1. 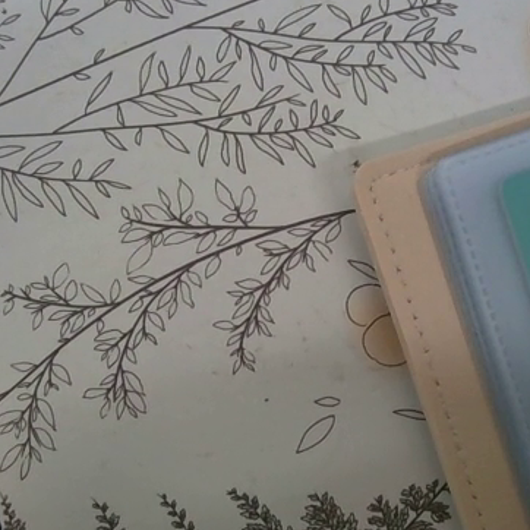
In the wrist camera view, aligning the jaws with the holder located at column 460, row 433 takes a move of 3.4 centimeters right and 0.6 centimeters up.
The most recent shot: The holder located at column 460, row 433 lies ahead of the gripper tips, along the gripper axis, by 1.5 centimeters.
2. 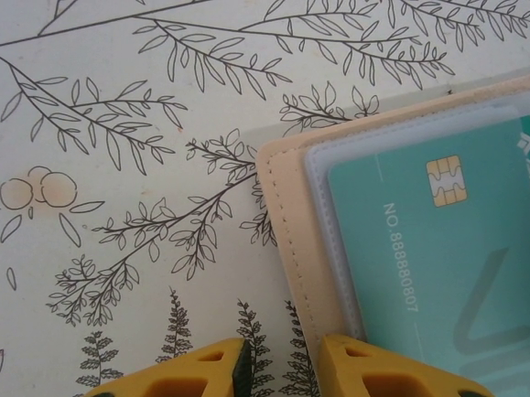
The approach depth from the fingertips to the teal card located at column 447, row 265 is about 0.8 centimeters.
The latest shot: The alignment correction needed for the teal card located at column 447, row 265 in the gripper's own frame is 4.1 centimeters right and 2.2 centimeters up.
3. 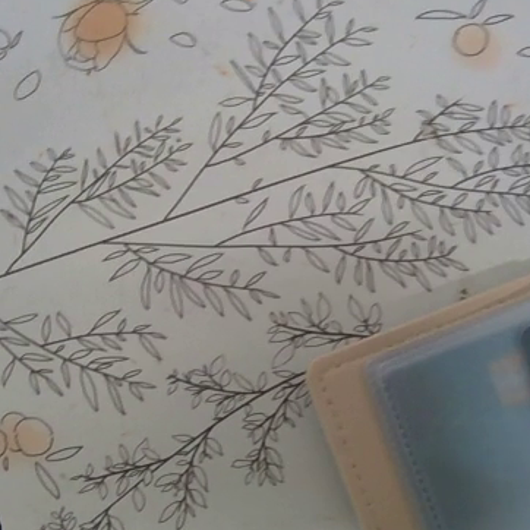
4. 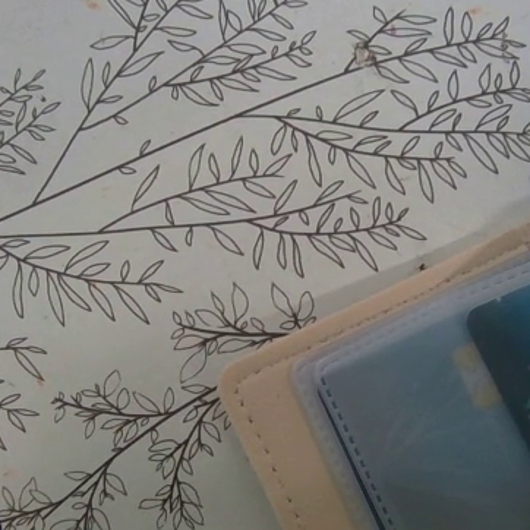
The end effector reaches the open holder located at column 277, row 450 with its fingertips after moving 0.1 centimeters right, 0.3 centimeters up and 1.4 centimeters forward.
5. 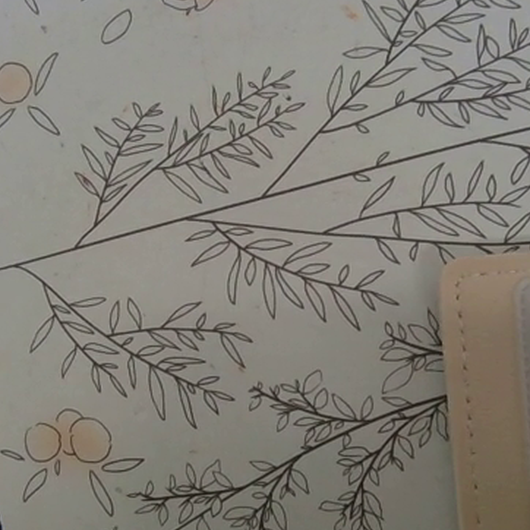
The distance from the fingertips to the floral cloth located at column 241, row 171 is 6.4 centimeters.
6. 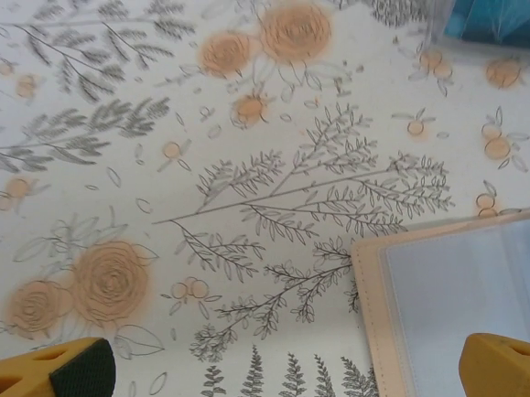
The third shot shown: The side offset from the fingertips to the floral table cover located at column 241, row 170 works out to 0.8 centimeters left.
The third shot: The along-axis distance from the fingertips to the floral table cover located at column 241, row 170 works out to 6.9 centimeters.
